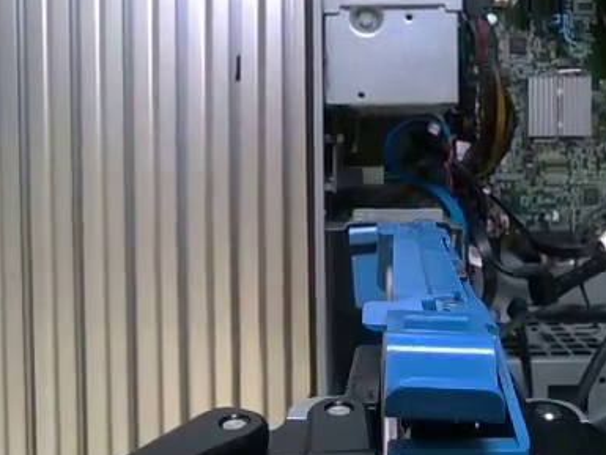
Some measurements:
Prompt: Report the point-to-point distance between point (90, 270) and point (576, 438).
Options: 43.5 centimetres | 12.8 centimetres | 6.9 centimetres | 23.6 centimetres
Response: 43.5 centimetres

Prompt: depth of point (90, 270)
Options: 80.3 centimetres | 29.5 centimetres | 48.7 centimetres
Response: 48.7 centimetres

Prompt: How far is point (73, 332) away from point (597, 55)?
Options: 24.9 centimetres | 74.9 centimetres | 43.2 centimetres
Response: 43.2 centimetres

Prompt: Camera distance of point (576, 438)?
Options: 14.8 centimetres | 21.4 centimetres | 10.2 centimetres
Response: 10.2 centimetres

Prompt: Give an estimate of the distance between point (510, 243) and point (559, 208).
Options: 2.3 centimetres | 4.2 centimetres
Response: 4.2 centimetres

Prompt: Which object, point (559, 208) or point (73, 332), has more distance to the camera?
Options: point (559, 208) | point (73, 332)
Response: point (73, 332)

